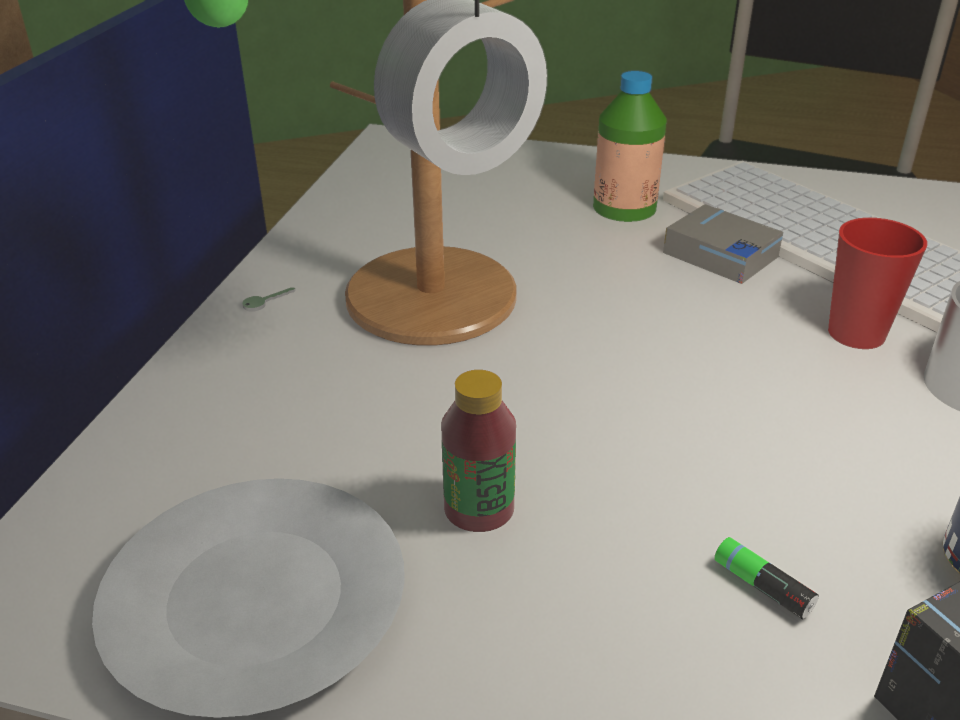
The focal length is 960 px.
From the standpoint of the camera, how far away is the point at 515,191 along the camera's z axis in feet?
3.529

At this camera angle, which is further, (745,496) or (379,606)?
(745,496)

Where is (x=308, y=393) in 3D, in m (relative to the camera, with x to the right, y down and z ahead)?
(-0.139, 0.027, 0.777)

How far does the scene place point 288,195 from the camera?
2983 mm

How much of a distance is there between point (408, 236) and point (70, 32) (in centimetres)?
242.7

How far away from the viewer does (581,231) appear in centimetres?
99.8

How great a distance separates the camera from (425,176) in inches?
31.77

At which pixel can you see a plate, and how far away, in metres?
(248, 597), 0.600 metres

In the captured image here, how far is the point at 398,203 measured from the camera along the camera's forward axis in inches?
41.45

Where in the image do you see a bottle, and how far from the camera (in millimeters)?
[478, 454], 610 millimeters

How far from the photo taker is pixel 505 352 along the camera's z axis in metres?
0.822

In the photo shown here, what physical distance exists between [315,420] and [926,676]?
0.453m

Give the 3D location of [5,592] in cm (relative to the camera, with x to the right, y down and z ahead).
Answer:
(-30.2, 14.8, 61.0)

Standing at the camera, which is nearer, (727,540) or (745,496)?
(727,540)

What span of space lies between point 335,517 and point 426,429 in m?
0.120

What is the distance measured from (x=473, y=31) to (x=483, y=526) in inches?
12.61

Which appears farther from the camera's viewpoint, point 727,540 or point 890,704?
point 727,540

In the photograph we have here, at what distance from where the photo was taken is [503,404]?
2.029 feet

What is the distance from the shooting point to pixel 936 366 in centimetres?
76.3
